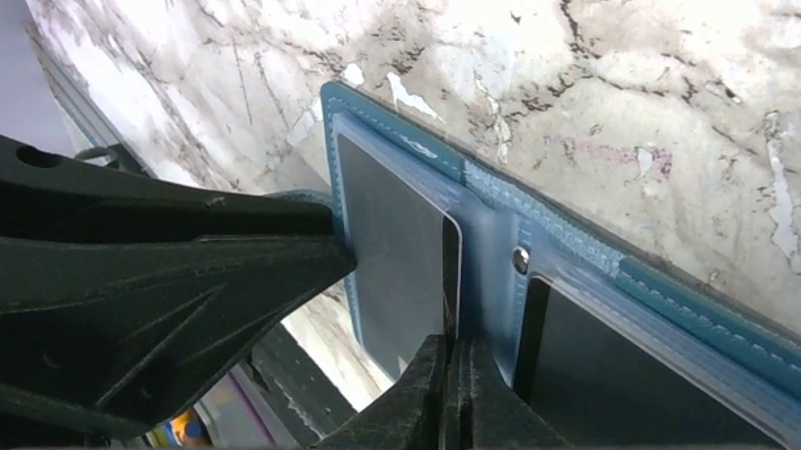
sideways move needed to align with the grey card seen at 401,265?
left by 0.6 inches

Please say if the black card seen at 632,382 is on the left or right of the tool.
right

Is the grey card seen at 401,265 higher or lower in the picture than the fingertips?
higher

